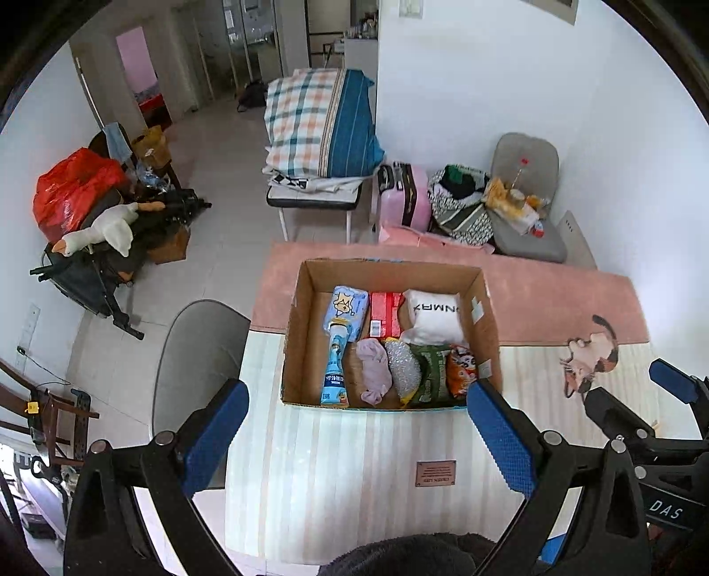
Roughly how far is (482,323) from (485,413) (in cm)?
42.2

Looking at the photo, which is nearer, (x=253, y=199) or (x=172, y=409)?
(x=172, y=409)

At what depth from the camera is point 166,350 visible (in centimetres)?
38.1

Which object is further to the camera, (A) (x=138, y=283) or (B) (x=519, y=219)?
(A) (x=138, y=283)

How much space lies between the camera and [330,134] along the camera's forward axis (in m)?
1.041

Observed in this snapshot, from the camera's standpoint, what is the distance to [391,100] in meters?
0.970

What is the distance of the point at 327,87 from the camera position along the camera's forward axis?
977 millimetres

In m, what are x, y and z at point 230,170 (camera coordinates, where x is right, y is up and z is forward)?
(-1.130, 1.178, 2.066)

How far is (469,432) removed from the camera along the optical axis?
0.448m

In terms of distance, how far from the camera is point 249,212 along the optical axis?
1.777 m

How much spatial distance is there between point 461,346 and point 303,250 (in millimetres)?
426

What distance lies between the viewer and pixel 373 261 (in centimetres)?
49.3

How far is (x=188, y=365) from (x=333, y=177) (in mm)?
1027

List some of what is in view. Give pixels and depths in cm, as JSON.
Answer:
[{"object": "floor chair", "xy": [526, 242], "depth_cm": 107.1}, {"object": "white pillow", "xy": [432, 317], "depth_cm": 49.1}, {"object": "pink suitcase", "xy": [406, 197], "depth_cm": 110.9}, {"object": "cardboard box", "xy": [301, 319], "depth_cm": 50.0}, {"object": "mat", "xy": [355, 479], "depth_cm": 41.2}, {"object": "green packet", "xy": [432, 372], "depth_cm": 44.3}]

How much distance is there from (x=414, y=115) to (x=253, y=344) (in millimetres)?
1169

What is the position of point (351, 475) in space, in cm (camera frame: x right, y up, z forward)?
(-0.7, -31.4, 41.5)

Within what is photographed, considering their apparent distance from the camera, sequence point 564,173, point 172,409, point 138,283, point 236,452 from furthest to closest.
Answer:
point 138,283, point 564,173, point 236,452, point 172,409

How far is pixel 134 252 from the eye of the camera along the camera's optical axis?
4.506ft
